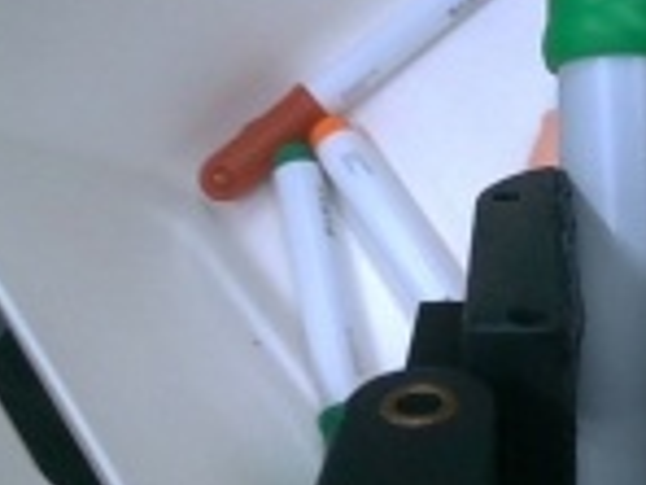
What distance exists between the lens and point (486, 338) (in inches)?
2.85

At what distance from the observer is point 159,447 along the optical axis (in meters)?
0.237

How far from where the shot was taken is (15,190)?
0.276 meters

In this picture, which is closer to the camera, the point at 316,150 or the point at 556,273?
the point at 556,273

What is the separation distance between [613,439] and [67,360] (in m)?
0.174

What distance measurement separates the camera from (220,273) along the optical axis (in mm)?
315

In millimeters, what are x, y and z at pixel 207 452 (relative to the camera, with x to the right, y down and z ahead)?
(-27, 52, 254)

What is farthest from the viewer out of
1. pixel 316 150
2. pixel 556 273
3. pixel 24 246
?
pixel 316 150

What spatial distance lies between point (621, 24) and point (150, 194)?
0.245 meters

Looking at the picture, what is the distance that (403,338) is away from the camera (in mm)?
287

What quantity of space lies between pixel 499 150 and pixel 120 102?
0.372ft

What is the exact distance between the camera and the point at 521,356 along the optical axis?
0.072m

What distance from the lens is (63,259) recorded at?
277mm

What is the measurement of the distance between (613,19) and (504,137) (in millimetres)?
207

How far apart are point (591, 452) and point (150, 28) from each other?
22.3 centimetres

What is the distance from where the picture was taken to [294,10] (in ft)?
1.005

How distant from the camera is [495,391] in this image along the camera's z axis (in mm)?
73

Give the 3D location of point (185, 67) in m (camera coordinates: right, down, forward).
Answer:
(-0.040, -0.053, 0.299)

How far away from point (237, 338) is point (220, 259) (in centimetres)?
2.9

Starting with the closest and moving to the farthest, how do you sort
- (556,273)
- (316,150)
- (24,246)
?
(556,273) < (24,246) < (316,150)

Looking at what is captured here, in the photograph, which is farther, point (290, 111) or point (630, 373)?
point (290, 111)

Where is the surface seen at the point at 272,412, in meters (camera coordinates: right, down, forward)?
(-0.013, 0.049, 0.288)
